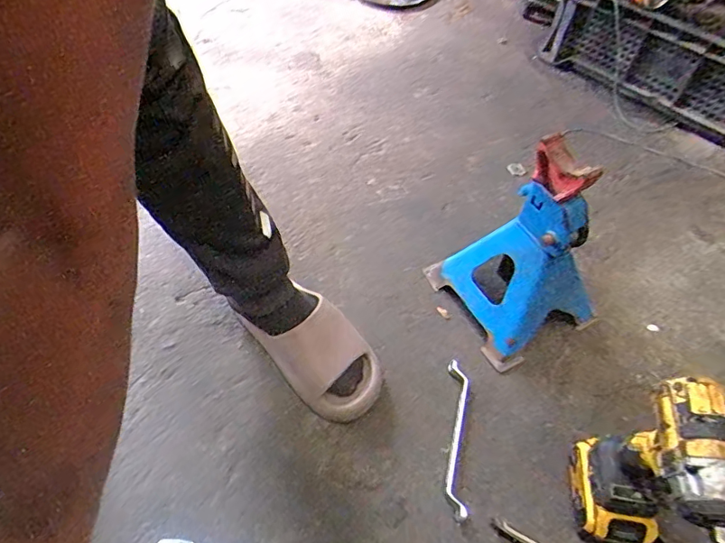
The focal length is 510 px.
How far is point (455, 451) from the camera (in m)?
0.67
